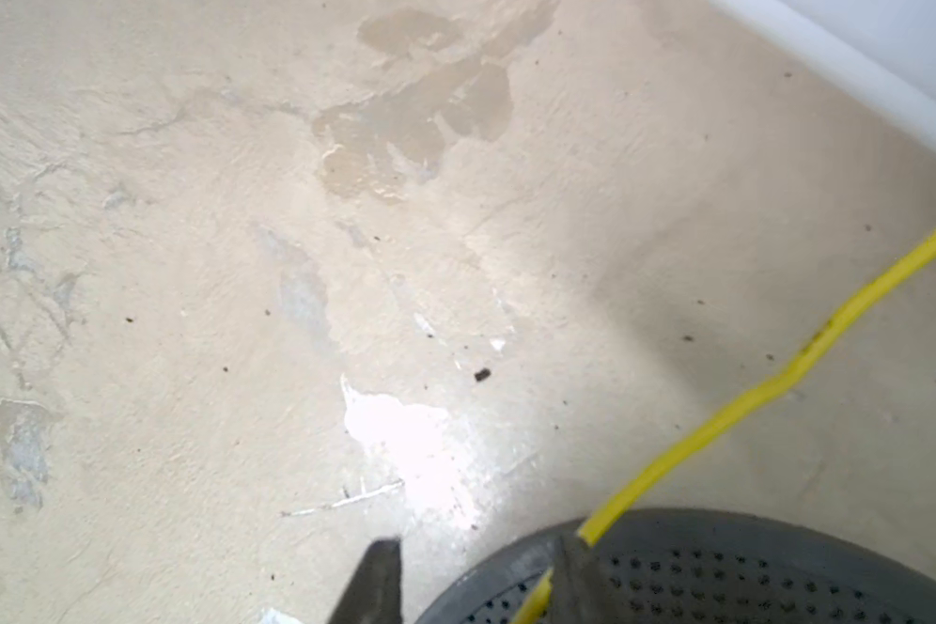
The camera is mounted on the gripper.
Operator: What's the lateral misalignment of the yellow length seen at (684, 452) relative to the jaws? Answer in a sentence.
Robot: The lateral shift required before the jaws line up with the yellow length seen at (684, 452) is 0.050m right.
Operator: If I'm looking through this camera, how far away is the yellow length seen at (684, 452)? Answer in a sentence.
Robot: The yellow length seen at (684, 452) appears at a camera distance of 0.148m.
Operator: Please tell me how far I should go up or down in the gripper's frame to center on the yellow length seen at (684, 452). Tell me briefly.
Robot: Shift 0.023m down.
